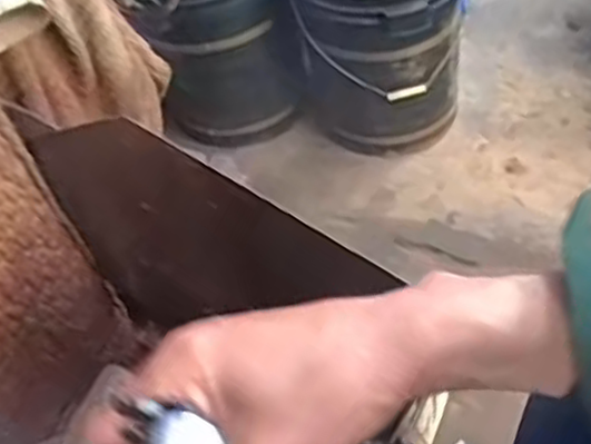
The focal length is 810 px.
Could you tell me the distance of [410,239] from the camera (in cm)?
170.1

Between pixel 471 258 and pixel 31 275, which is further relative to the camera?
pixel 471 258

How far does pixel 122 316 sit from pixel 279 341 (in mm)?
409

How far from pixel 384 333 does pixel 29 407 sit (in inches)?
16.51

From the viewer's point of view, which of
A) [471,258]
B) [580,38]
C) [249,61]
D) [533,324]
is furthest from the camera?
[580,38]

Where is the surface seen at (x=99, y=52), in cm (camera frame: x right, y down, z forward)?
(-15.3, -13.1, 69.2)

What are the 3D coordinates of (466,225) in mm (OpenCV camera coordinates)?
(363, 6, 1707)

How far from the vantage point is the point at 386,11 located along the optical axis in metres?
1.617

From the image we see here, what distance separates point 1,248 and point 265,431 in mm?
337

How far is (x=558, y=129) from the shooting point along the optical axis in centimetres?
189.9

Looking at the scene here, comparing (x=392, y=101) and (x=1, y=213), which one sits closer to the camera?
(x=1, y=213)

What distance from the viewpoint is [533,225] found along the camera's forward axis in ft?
5.492

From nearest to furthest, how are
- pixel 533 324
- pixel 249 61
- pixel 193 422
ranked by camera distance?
1. pixel 193 422
2. pixel 533 324
3. pixel 249 61

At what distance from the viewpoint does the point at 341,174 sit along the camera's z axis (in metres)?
1.902

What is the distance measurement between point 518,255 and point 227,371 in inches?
55.46

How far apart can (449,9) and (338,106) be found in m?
0.318

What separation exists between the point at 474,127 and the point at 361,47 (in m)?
0.410

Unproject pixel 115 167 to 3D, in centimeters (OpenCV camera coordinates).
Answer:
(-11.4, -3.3, 54.8)

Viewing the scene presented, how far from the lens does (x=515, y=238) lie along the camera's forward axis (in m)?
1.651

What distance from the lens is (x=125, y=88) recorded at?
0.726 metres

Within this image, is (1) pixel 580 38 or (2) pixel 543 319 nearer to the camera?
(2) pixel 543 319

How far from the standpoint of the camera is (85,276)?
0.631 metres

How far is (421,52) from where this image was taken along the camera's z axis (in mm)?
1703
